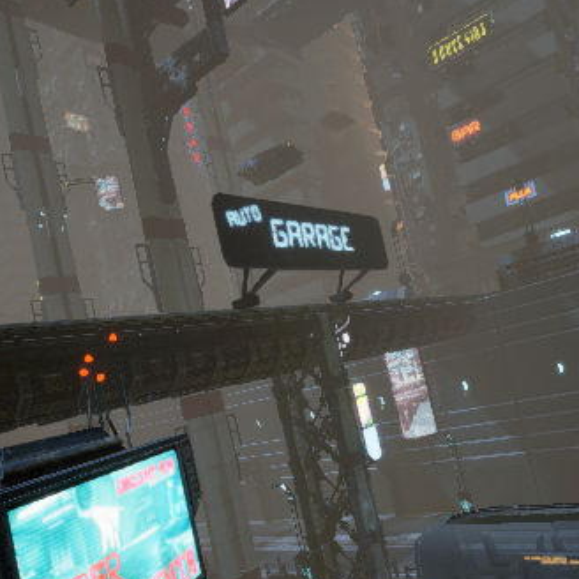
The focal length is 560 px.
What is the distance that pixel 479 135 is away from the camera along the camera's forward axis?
40.3 metres

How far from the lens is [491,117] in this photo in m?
39.7

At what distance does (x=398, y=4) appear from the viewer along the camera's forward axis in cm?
4838

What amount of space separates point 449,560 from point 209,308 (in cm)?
6608

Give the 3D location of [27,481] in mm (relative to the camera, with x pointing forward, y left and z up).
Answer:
(4427, 1882, -1431)

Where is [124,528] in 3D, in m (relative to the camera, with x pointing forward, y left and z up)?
(4.84, 1.34, -2.01)

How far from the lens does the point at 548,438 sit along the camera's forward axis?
2786 cm

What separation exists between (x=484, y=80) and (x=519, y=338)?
20.9 m

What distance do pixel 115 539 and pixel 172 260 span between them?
83.7 ft

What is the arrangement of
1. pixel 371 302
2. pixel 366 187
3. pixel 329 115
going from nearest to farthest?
pixel 371 302 < pixel 329 115 < pixel 366 187

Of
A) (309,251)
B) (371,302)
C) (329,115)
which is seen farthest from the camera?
(329,115)

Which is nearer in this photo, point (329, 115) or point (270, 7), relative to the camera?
point (270, 7)

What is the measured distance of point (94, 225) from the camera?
84.8 metres

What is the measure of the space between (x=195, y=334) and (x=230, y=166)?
35.8 m

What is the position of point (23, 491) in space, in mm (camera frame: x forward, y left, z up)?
(3957, 1706, -1349)

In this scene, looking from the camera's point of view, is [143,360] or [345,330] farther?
[345,330]

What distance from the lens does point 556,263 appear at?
27964 millimetres

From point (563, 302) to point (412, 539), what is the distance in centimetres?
1497

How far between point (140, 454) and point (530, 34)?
4191 cm

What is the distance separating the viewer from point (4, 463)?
436cm

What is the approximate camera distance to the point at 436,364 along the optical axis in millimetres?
32438

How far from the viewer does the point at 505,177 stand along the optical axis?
39368 mm

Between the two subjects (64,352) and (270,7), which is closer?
(64,352)
